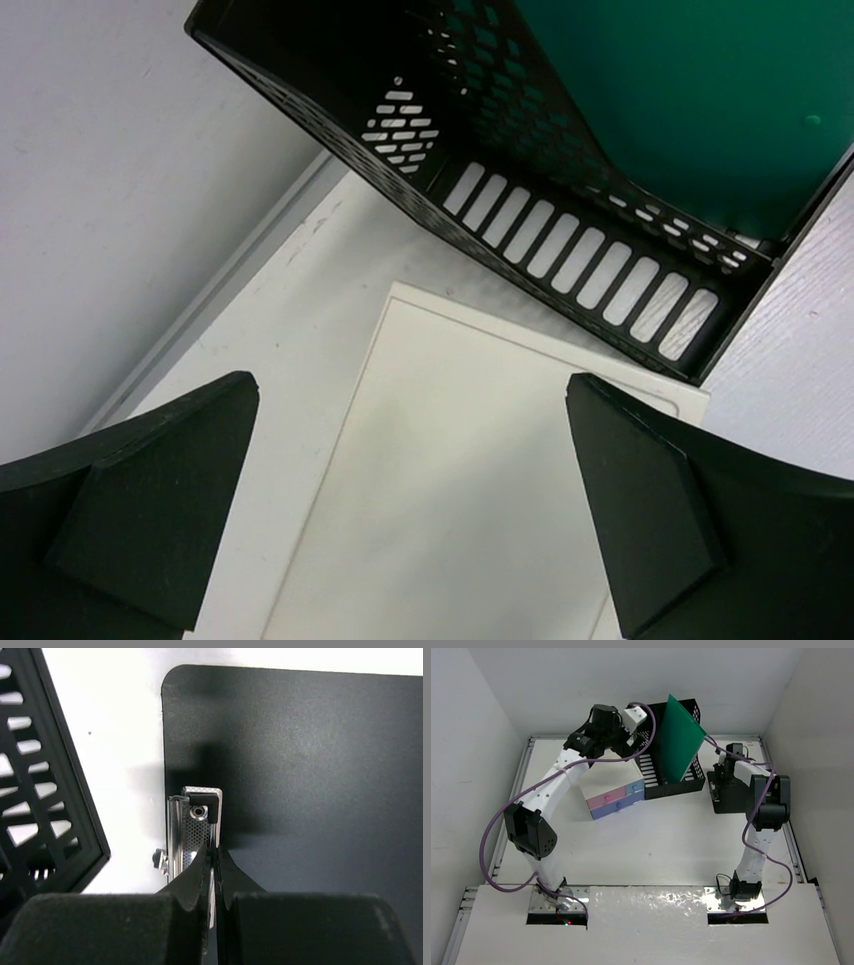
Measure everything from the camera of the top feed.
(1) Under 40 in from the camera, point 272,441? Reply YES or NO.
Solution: YES
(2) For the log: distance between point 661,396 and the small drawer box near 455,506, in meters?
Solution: 0.115 m
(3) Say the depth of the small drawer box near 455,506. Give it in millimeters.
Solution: 267 mm
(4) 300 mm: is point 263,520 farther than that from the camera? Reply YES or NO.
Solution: YES
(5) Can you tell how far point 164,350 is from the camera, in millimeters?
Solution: 567 mm
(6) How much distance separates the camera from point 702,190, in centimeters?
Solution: 35.6 cm
